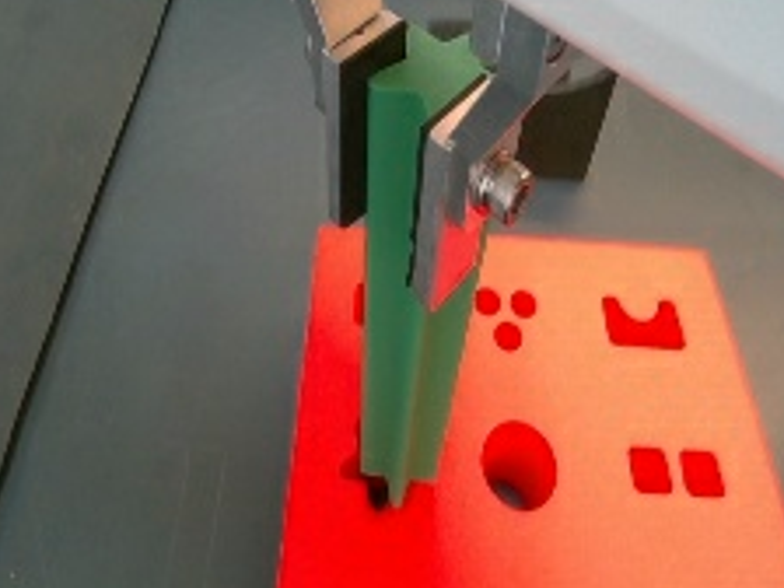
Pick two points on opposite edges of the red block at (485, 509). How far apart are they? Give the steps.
True span ≈ 22.8 cm
Opposite edges: (288, 509), (782, 509)
Span in pixels = 782 − 288 = 494 px
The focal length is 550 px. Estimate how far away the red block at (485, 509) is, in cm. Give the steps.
Distance = focal length × true span / span in pixels = 550 × 22.8 / 494 = 25.4 cm
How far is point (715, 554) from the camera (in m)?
0.241
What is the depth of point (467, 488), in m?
0.255
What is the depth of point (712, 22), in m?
0.061
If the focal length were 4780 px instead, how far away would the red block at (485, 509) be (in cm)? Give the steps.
Distance = focal length × true span / span in pixels = 4780 × 22.8 / 494 = 220.6 cm
